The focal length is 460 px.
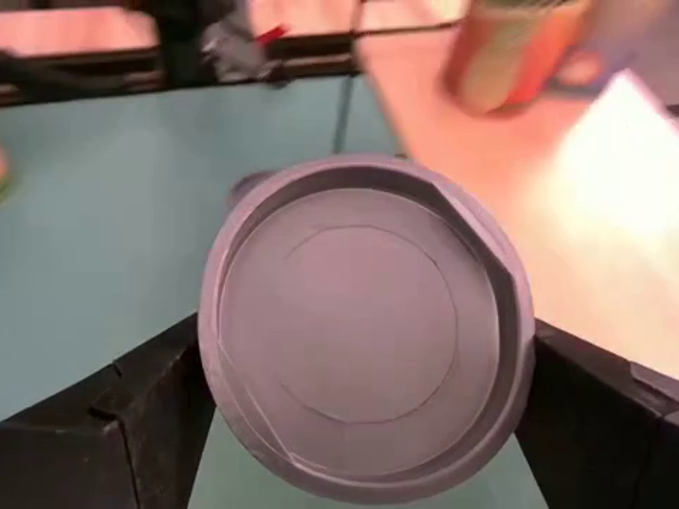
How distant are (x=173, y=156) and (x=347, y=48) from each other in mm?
247

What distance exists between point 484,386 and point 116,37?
59.4 centimetres

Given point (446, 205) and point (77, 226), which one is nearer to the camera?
point (446, 205)

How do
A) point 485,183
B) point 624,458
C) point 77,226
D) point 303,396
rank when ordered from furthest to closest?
point 77,226 → point 485,183 → point 303,396 → point 624,458

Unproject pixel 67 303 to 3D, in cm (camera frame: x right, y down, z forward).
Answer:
(-21.8, 3.9, 35.9)

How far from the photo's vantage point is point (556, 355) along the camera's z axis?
0.266 ft

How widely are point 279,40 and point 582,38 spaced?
1.155ft

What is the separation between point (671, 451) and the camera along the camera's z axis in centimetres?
5.9

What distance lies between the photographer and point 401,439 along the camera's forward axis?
0.09 metres

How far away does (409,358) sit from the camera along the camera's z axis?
0.09 meters

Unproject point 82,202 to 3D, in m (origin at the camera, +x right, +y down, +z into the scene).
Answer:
(-0.234, -0.047, 0.409)

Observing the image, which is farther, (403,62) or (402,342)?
(403,62)

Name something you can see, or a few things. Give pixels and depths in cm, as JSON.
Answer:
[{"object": "silvery lid", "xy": [365, 325], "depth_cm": 9.3}]

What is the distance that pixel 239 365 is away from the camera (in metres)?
0.09

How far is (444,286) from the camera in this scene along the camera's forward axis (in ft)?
0.31

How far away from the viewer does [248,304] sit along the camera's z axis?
0.304 ft

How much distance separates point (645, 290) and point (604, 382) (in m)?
0.22

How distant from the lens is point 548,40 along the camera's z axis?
26.2cm
